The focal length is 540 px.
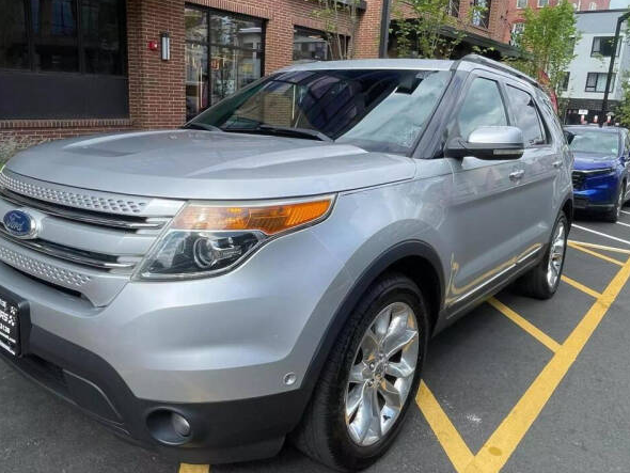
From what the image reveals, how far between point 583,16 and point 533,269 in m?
54.5

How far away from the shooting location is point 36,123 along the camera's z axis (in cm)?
879

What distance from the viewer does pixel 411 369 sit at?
8.68ft

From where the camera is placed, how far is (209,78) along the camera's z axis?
11855 millimetres

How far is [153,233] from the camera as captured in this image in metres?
1.80

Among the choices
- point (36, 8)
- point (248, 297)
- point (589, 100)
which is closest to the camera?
point (248, 297)

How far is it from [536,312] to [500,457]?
228 centimetres

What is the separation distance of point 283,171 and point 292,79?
5.38ft

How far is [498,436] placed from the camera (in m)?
2.78

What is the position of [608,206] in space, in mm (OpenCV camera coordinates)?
(4893, -504, 8957)

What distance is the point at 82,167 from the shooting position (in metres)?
2.06

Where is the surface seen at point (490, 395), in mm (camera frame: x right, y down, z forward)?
(1032, 933, 3182)

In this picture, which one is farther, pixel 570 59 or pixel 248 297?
pixel 570 59

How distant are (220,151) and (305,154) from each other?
0.37 meters

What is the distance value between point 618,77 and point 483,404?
5548cm

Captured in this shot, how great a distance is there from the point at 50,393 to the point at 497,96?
307 cm

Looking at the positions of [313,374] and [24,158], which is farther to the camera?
[24,158]

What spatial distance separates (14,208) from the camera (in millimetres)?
2199

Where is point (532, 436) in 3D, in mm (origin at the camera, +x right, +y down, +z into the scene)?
(1117, 1026, 2792)

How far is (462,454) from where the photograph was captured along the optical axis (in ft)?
8.59

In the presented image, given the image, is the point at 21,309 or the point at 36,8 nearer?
the point at 21,309

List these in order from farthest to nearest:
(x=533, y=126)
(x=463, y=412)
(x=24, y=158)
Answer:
(x=533, y=126), (x=463, y=412), (x=24, y=158)

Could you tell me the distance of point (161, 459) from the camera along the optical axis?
8.06ft
